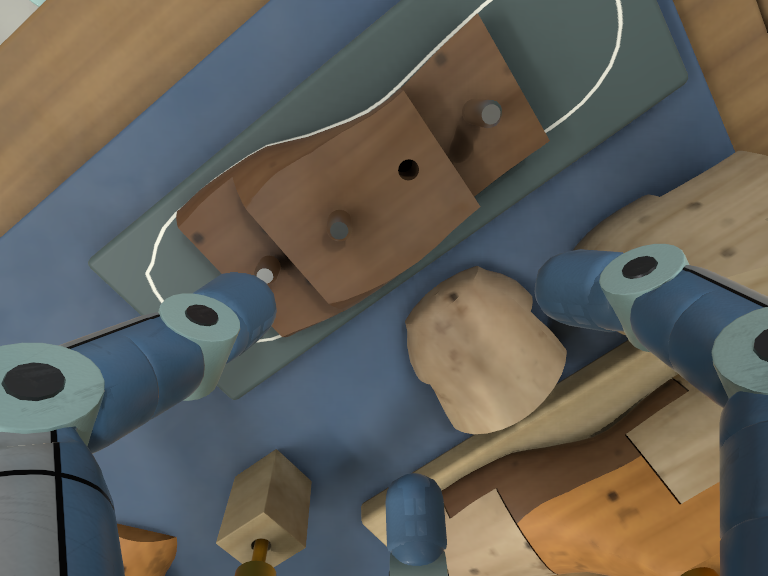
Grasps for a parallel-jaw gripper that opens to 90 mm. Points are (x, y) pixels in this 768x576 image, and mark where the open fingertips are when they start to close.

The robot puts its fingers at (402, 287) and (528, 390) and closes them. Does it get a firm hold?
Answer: Yes

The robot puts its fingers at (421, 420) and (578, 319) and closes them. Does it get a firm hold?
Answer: Yes

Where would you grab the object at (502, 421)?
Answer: [[416, 415], [568, 297]]

